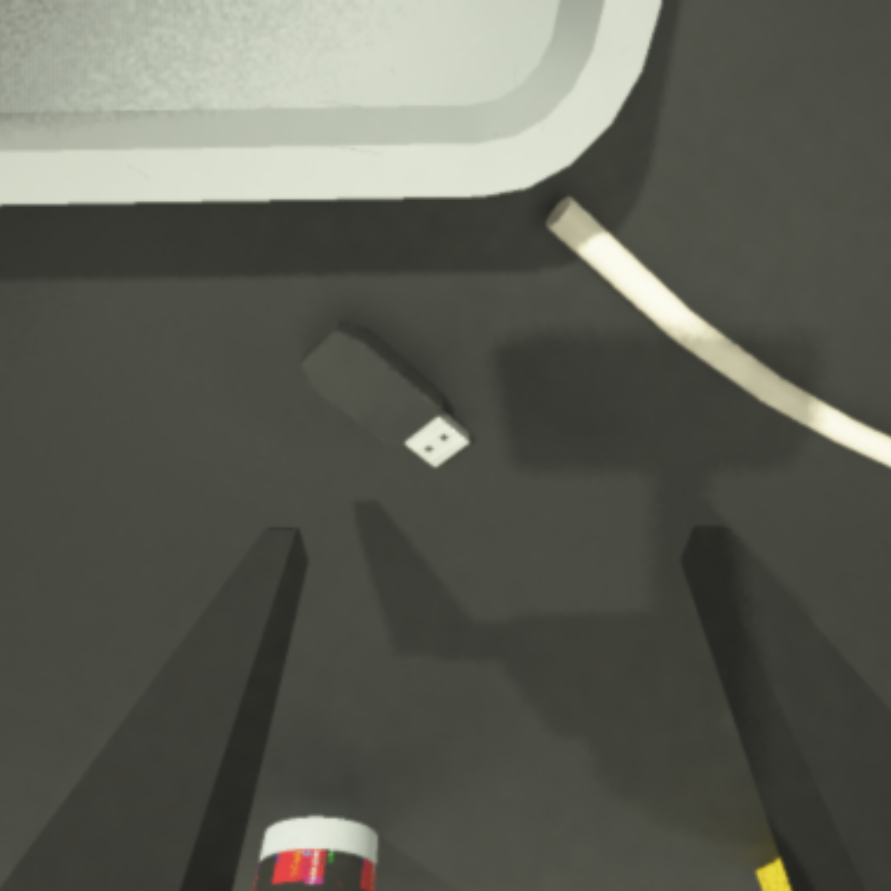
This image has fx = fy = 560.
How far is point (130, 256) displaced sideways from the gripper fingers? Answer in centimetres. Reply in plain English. The TCP must translate sideways to align with point (130, 256), by 7.6cm to the left.
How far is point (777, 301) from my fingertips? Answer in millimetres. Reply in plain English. The straight-line distance between the gripper tips and point (777, 301) is 83mm.
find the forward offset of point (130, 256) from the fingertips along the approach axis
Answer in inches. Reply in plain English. Projected onto the approach axis, the distance from the fingertips to point (130, 256) comes to 1.3in.
